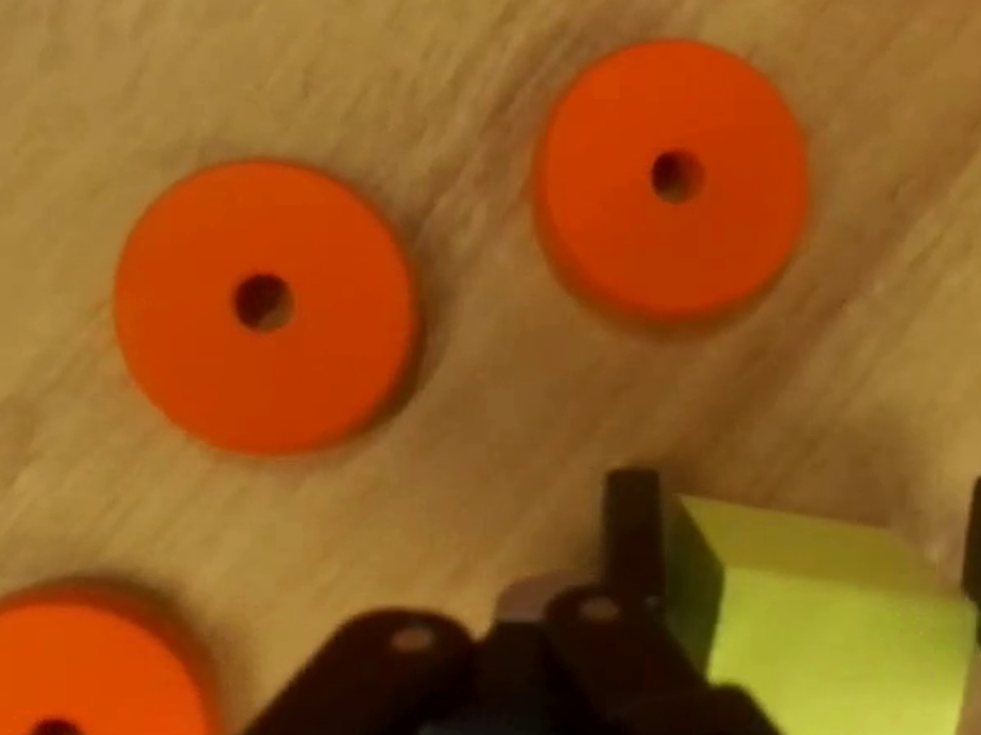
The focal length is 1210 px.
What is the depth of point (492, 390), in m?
0.166
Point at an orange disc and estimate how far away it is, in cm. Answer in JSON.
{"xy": [266, 284], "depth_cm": 15.5}
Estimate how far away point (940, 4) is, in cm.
17.5
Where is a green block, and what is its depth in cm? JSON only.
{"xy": [816, 620], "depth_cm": 14.2}
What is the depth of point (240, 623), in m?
0.161
